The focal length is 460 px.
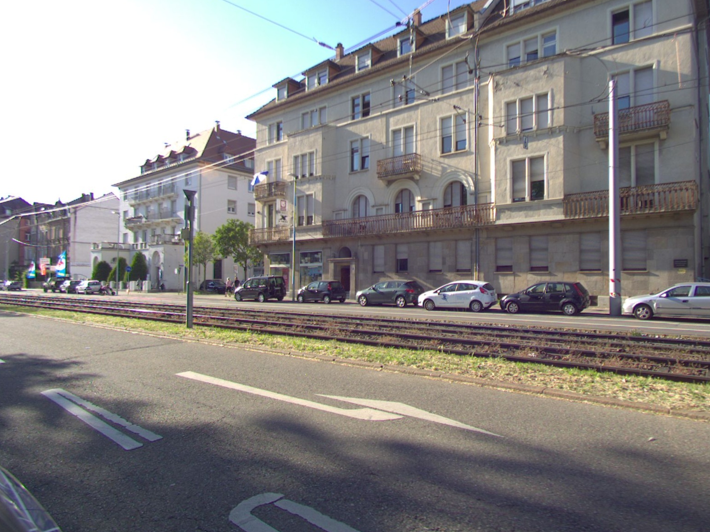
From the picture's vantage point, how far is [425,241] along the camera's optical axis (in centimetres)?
2900

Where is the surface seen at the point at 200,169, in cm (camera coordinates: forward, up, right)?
(5921, 1203, -1955)

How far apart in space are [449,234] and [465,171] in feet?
12.5

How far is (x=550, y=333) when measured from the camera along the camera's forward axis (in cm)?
1169

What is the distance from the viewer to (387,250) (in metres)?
31.0

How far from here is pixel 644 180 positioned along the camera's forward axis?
21.2m

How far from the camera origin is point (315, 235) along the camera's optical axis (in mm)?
34620

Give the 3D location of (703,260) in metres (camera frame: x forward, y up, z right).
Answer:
(23.36, 0.30, 18.41)

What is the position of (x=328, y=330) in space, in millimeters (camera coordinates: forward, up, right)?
(12462, -1696, -704)

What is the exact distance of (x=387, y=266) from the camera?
3098cm

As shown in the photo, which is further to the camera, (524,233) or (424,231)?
(424,231)

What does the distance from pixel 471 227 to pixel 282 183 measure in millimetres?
17880

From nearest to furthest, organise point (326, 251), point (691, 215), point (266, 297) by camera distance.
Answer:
point (691, 215) → point (266, 297) → point (326, 251)

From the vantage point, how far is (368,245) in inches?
1261

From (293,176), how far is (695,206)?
2359 centimetres

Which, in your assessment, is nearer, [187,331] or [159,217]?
[187,331]

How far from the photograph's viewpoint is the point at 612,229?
21891 millimetres

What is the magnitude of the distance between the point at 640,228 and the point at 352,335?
17.0 m

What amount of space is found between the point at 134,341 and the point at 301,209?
2638cm

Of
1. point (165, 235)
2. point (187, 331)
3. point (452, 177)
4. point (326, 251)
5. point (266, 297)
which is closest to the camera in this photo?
point (187, 331)

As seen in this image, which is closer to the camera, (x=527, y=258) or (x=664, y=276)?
(x=664, y=276)

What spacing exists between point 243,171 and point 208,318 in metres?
49.8

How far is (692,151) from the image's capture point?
65.3 feet
